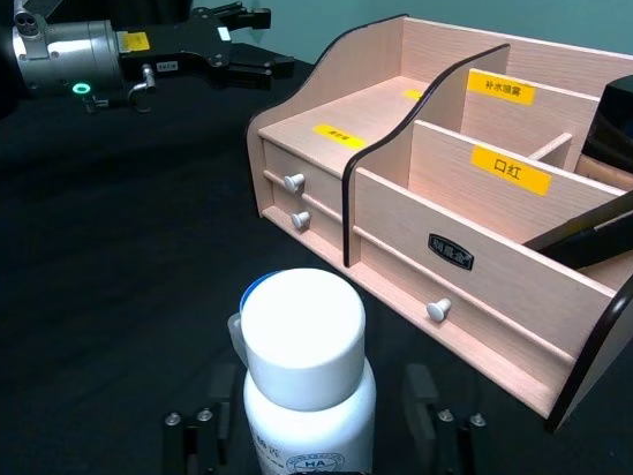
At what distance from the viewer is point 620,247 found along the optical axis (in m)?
0.22

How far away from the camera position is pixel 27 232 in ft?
1.35

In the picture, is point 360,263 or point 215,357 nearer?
point 215,357

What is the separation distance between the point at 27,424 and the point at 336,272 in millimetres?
224

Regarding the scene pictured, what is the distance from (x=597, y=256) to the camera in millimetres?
224

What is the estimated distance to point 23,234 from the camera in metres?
0.41

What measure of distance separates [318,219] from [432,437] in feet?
0.78

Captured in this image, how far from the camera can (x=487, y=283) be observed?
0.25 m

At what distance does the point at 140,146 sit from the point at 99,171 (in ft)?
0.20

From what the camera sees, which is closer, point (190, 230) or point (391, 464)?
point (391, 464)

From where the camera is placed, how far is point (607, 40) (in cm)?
42.8

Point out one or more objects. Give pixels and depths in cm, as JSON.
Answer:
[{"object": "pale-wood tiered storage box", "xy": [489, 270], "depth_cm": 24.3}, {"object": "facial cleanser", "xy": [307, 374], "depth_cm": 12.1}]

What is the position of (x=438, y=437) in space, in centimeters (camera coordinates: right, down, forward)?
(3.6, 5.9, 13.4)

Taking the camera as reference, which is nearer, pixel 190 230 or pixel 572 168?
pixel 572 168

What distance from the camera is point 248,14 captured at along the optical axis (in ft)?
1.43

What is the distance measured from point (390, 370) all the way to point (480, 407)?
5.4 centimetres

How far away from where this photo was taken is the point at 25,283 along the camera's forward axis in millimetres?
357

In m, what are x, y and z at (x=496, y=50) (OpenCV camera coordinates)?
(0.135, -0.141, 0.345)
